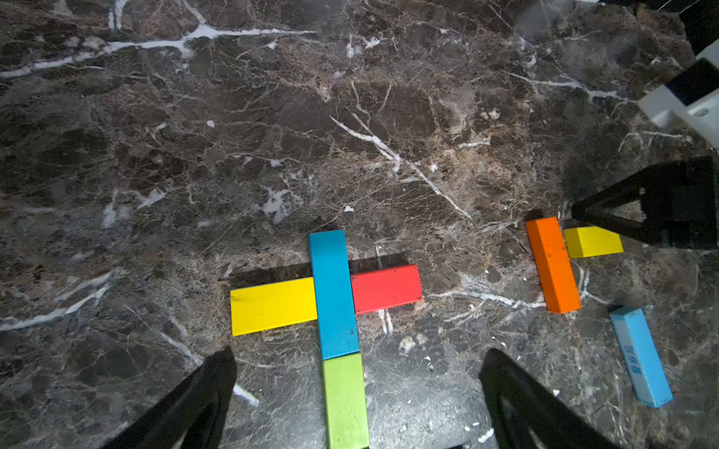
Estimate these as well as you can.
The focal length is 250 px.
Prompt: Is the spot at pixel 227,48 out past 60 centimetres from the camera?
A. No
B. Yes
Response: A. No

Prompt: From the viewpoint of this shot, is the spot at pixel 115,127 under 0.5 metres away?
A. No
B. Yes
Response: B. Yes

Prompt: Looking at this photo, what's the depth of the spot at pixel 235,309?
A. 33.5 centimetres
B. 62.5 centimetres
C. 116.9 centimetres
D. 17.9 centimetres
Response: D. 17.9 centimetres

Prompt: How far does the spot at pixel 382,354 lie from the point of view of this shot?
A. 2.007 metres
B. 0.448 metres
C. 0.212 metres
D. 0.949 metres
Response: C. 0.212 metres

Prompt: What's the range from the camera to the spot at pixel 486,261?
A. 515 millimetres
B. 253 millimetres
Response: B. 253 millimetres

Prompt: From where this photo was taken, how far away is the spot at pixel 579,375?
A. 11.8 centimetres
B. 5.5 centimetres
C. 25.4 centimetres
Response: C. 25.4 centimetres

